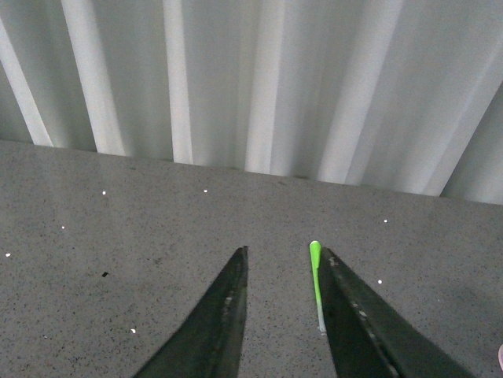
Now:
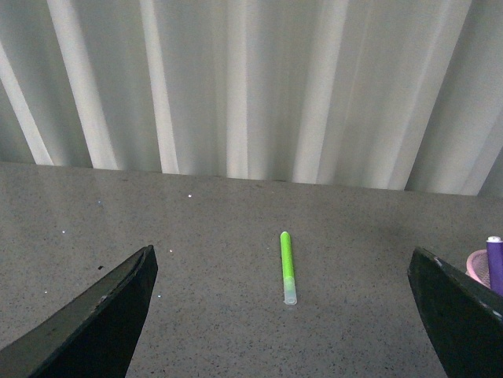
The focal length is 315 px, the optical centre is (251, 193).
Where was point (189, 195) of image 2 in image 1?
[205, 190]
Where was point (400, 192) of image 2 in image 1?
[436, 199]
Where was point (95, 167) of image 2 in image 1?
[99, 151]
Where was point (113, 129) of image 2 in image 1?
[122, 111]
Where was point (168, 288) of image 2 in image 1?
[184, 305]
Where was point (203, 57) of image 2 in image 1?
[230, 33]
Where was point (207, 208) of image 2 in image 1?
[226, 206]
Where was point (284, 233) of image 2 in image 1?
[315, 242]
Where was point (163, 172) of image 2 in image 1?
[175, 161]
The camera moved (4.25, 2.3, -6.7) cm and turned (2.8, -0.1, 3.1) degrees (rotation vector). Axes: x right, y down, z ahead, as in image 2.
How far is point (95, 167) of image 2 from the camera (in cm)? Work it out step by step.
In image 1: (99, 151)
Lens distortion: small
Corrected for the turn = (99, 151) rotated by (-2.8, 0.1, -3.1) degrees = (99, 175)
Shift in y = 175 - 167 = 8 px, too small to triangulate
Depth ≈ 70.6 cm
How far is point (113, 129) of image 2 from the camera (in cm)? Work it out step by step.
In image 1: (122, 111)
Lens distortion: small
Corrected for the turn = (122, 111) rotated by (-2.8, 0.1, -3.1) degrees = (120, 134)
Shift in x = 120 - 113 = 7 px, too small to triangulate
Depth ≈ 65.5 cm
